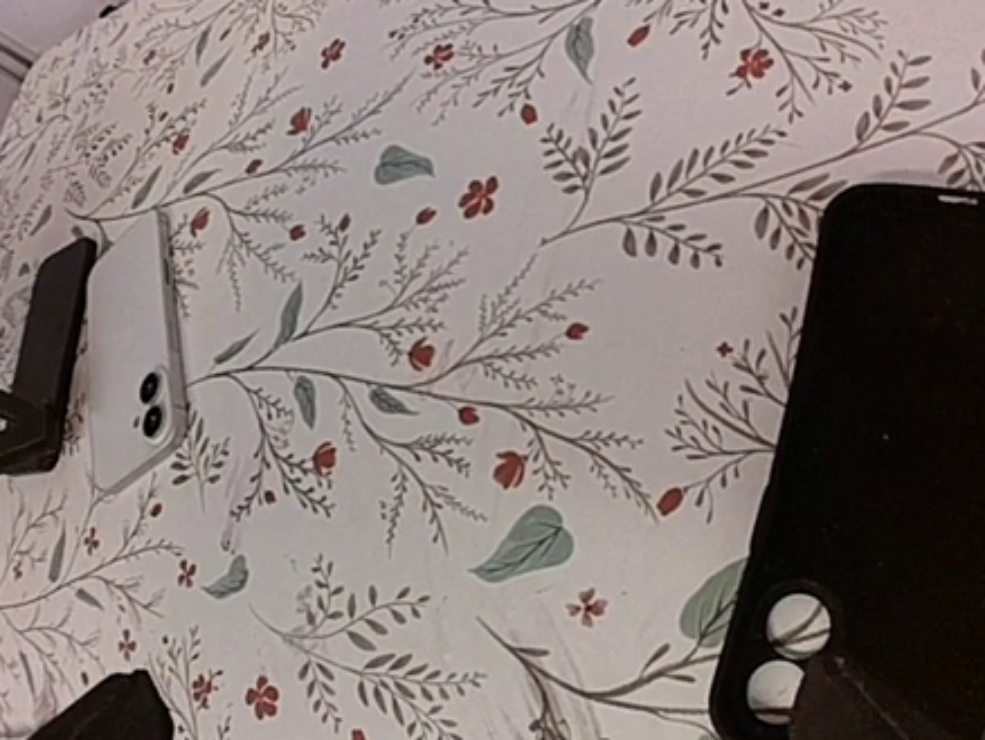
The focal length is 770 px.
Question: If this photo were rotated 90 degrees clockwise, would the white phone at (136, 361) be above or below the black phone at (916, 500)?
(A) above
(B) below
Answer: A

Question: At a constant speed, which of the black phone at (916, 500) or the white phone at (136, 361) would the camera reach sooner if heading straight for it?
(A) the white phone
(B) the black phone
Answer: B

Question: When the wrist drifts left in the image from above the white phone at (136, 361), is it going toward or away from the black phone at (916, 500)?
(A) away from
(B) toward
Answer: A

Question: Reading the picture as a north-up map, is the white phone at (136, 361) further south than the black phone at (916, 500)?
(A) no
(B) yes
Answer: A

